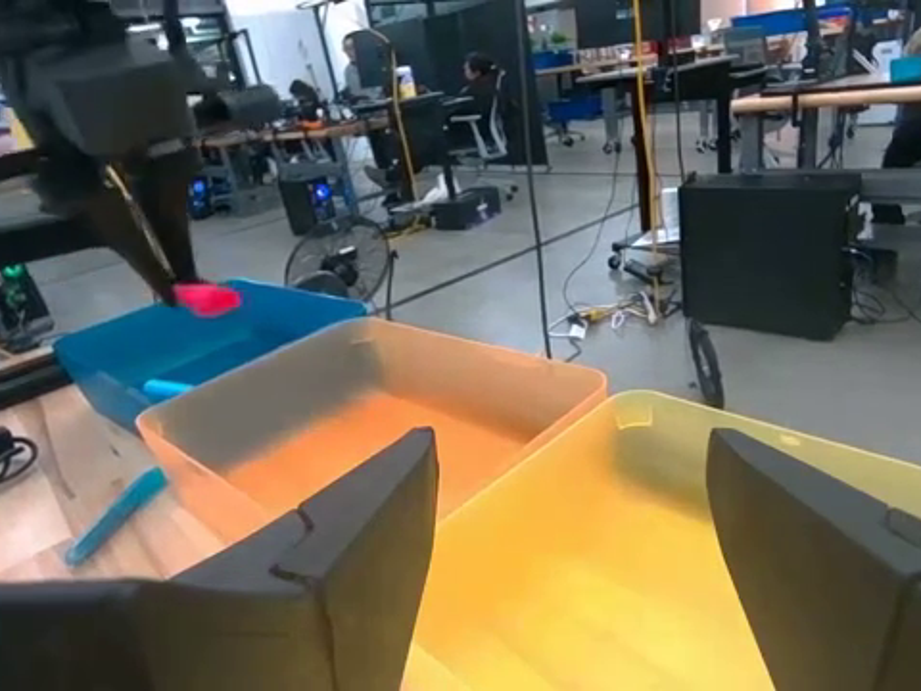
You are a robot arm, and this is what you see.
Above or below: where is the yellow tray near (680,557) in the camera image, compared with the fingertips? In the camera image, the yellow tray near (680,557) is below the fingertips.
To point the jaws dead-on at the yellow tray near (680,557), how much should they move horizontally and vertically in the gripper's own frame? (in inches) Shift 2.8 in to the right and 6.0 in down.
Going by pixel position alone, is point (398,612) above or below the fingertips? Point (398,612) appears below the fingertips in the image.
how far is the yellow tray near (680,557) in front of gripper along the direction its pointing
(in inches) 6.3 in from the fingertips.
